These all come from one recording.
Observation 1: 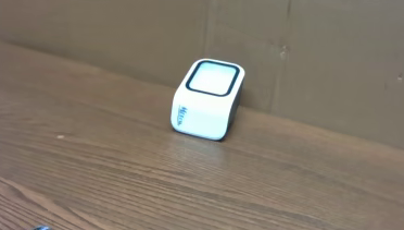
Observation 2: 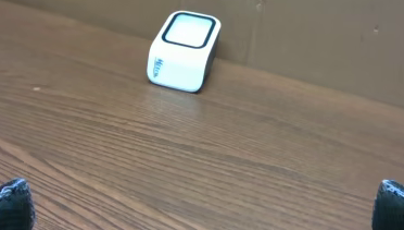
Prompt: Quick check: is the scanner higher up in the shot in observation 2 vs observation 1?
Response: yes

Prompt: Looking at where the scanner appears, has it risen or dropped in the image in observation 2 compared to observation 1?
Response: risen

